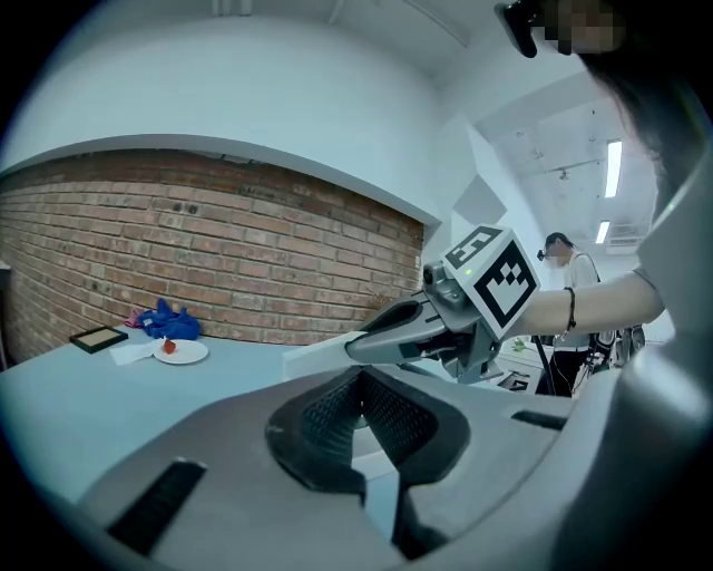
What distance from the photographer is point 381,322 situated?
196 mm

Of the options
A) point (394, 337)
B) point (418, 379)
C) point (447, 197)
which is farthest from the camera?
point (447, 197)

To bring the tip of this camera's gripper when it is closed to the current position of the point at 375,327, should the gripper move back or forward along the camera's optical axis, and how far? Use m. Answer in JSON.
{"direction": "forward", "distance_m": 0.083}

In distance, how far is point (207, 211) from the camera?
0.461 m

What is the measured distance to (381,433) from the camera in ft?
0.268

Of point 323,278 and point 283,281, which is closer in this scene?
point 283,281

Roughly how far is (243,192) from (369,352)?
70.2 centimetres

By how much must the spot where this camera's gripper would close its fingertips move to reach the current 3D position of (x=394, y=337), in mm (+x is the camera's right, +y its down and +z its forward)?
(26, -5, 37)

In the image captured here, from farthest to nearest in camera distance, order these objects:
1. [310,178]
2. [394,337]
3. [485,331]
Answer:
[310,178] → [394,337] → [485,331]

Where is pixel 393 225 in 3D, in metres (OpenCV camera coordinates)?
(0.181, -0.295, 0.816)

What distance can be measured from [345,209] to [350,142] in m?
0.282

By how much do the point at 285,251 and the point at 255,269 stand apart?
12.8cm

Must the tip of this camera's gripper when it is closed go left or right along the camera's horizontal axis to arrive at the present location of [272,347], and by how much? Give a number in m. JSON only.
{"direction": "left", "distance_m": 0.314}

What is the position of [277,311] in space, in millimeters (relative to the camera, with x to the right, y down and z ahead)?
(-297, 103, 585)

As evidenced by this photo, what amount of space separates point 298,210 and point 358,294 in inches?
16.97

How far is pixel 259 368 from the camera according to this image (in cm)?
38.1

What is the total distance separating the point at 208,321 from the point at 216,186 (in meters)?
0.498

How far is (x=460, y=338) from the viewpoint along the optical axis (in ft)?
0.457

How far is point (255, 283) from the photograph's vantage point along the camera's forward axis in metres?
0.550

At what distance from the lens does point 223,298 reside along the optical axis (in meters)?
0.499

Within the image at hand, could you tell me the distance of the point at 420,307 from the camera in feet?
0.558

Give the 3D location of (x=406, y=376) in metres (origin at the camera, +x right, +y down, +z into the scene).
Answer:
(0.029, 0.056, 0.092)

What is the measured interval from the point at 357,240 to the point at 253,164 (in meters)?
0.538

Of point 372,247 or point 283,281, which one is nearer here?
point 283,281

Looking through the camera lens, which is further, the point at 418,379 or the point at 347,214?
the point at 347,214

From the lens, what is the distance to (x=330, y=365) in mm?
168

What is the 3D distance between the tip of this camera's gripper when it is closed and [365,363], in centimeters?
6.3
